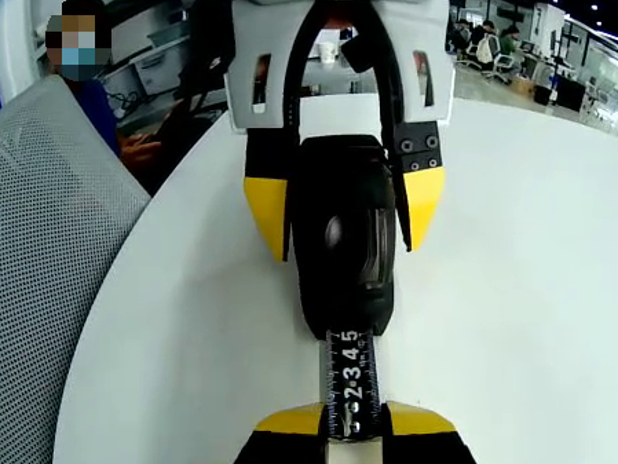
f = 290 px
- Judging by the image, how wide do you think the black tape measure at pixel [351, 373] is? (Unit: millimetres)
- I'd say 22 mm.
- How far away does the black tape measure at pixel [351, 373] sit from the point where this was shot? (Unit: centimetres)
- Depth: 12.2 cm.
